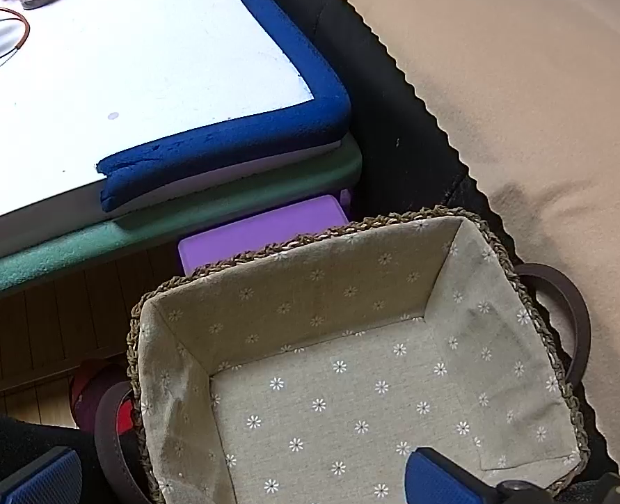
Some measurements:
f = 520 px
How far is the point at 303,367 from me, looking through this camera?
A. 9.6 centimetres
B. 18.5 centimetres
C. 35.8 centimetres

C

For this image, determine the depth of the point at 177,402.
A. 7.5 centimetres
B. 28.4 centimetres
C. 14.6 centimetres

B

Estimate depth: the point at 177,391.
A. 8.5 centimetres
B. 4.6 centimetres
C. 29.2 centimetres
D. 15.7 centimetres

C

